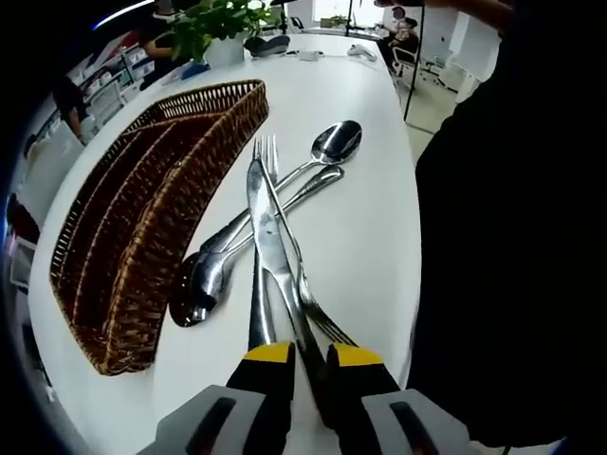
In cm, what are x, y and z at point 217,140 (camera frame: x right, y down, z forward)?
(-8.9, -9.6, 15.0)

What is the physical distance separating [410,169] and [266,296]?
192mm

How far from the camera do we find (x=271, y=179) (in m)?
0.177

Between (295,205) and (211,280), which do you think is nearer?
(211,280)

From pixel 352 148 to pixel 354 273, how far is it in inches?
4.88

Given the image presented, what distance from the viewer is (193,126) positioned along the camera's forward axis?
168 mm

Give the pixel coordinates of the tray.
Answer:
[142,218]

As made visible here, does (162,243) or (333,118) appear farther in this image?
(333,118)

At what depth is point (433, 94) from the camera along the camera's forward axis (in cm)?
202.3

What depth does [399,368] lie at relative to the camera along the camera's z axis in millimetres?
114

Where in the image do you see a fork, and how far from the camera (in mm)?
[285, 227], 156 mm

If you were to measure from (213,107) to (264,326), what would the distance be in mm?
316

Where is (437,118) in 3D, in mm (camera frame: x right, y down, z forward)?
(1396, -1444, 1611)

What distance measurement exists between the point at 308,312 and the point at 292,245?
0.165ft

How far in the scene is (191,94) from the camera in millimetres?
206

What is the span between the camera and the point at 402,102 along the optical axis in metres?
1.676

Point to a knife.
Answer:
(270,242)

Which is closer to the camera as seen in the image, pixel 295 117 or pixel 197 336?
pixel 197 336

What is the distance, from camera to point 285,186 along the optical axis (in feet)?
0.571

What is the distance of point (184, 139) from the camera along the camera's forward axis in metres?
0.181
